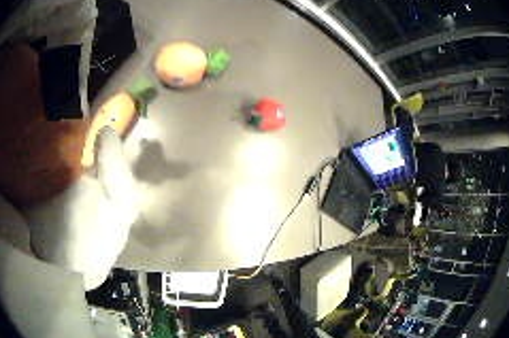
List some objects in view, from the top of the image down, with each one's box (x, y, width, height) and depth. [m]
- red strawberry: [249, 98, 36, 34]; 0.348 m
- laptop: [322, 128, 93, 106]; 0.525 m
- white chair: [162, 270, 66, 38]; 0.772 m

